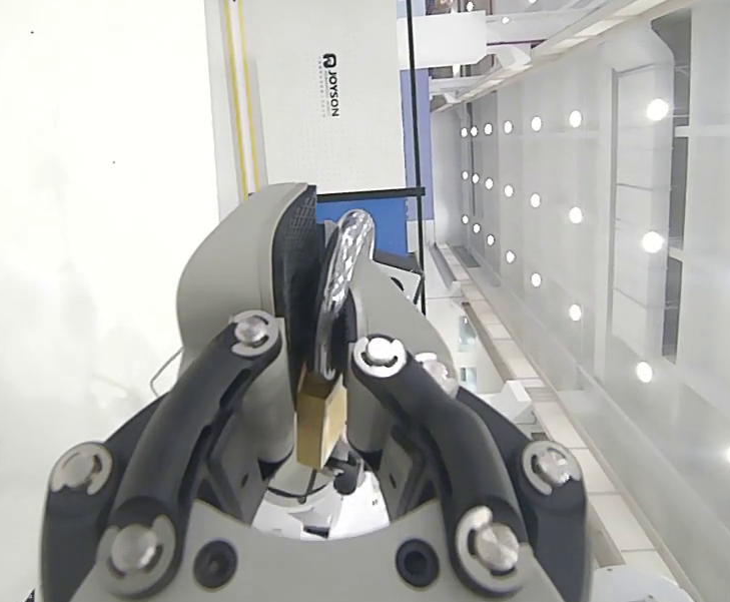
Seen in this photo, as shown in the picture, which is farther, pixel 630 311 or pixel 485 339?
pixel 485 339

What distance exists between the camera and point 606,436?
594.3 cm

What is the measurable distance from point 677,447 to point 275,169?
15.567ft

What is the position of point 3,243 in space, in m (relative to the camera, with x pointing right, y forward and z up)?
(-0.216, 0.265, 0.032)

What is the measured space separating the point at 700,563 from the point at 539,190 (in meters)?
4.493

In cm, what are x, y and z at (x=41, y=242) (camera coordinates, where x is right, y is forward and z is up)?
(-21.6, 29.9, 3.7)

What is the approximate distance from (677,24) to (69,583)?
5.755 meters

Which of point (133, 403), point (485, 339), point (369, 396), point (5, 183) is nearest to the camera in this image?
point (369, 396)

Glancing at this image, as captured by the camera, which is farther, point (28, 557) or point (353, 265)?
point (28, 557)

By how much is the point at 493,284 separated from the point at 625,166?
275.7 centimetres

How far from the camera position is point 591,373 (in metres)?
6.275

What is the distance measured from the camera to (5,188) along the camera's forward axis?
0.862 feet

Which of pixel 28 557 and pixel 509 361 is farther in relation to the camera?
pixel 509 361

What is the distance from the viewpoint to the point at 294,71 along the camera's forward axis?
2.794m

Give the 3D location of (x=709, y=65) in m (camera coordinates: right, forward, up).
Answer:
(3.044, 4.032, 2.044)

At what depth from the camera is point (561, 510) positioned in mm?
76

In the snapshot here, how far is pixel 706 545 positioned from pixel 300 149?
16.782 feet

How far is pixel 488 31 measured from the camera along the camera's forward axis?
5.191 m

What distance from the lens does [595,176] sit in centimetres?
563.5

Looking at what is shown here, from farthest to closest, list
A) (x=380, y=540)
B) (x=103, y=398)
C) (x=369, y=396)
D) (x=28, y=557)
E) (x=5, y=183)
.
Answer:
(x=103, y=398), (x=28, y=557), (x=5, y=183), (x=369, y=396), (x=380, y=540)

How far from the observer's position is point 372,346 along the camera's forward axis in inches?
3.68

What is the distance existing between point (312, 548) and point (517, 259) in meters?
7.726

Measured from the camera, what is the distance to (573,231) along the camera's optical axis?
6257 millimetres
